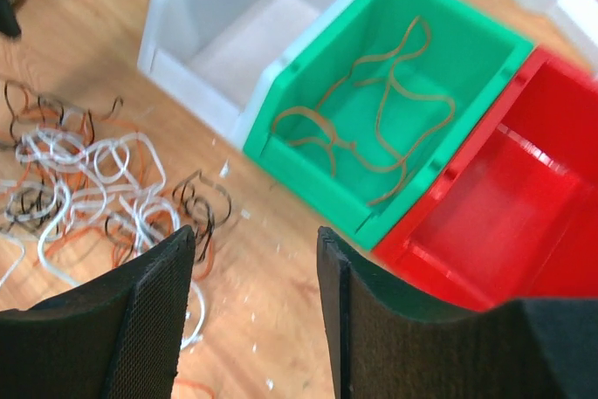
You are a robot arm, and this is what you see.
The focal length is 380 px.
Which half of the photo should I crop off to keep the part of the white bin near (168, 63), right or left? Right.
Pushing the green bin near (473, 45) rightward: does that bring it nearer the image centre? No.
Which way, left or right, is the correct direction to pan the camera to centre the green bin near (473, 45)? Right.
